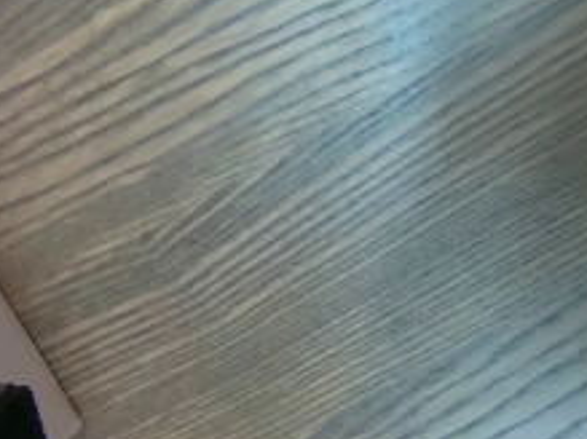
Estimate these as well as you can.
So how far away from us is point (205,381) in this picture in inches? Approximately 13.1 in.
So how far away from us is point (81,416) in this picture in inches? Approximately 13.7 in.
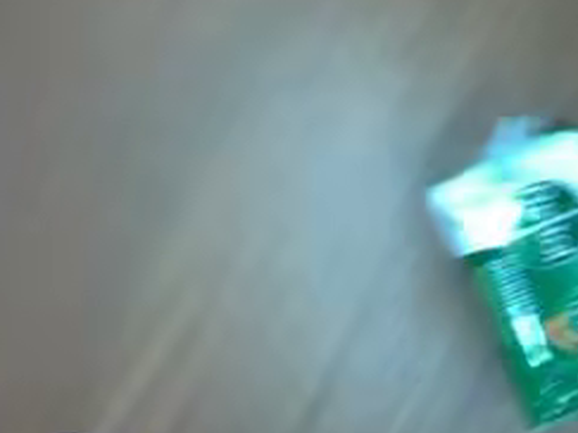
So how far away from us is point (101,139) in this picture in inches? Approximately 12.3 in.
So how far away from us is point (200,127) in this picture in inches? Approximately 11.9 in.
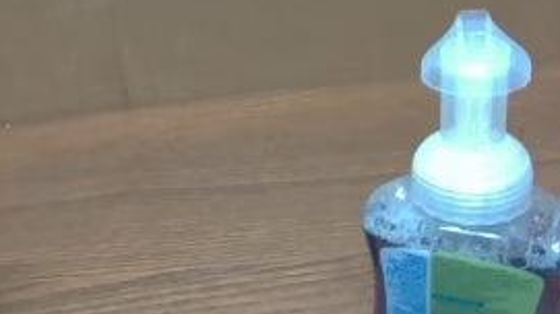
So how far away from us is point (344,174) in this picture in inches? Approximately 19.4 in.
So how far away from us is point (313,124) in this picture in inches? Approximately 22.3 in.
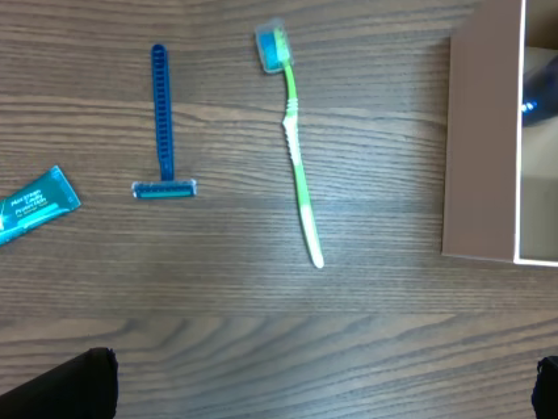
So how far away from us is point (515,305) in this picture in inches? Approximately 13.0 in.
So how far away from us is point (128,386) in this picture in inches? Approximately 12.5 in.
